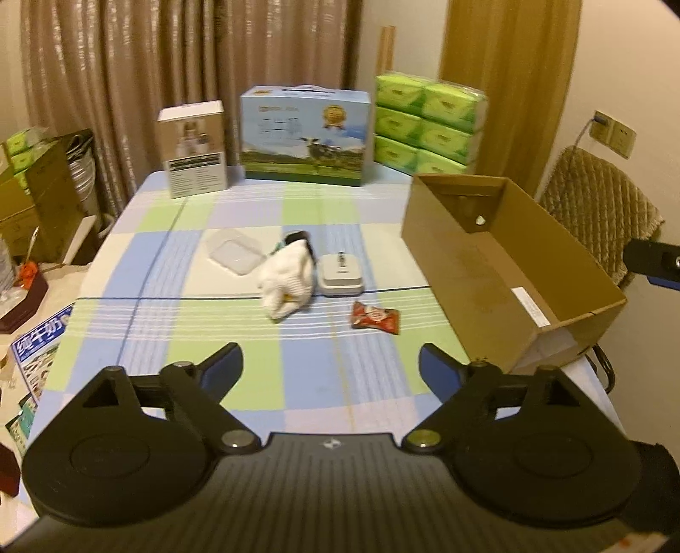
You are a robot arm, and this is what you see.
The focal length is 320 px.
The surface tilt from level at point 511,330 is 87°.
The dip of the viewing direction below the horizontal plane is 43°.
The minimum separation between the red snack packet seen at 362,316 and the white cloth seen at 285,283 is 6 cm.
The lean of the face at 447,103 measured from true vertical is 5°.
